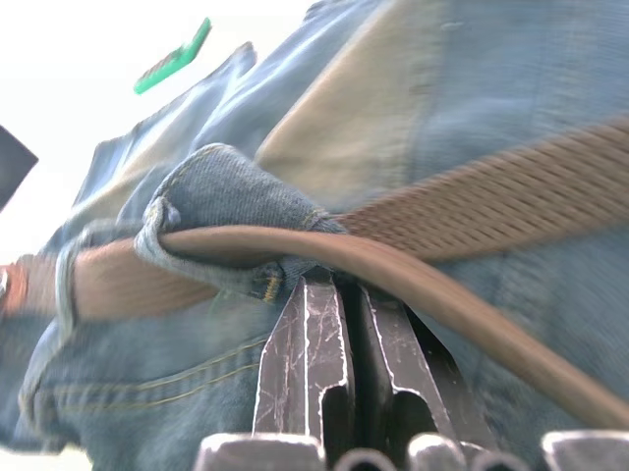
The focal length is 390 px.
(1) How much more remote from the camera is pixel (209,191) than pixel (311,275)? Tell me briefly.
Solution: About 32 millimetres.
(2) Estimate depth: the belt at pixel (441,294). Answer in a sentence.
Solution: The belt at pixel (441,294) sits about 70 millimetres away.
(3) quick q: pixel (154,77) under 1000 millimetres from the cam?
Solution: yep
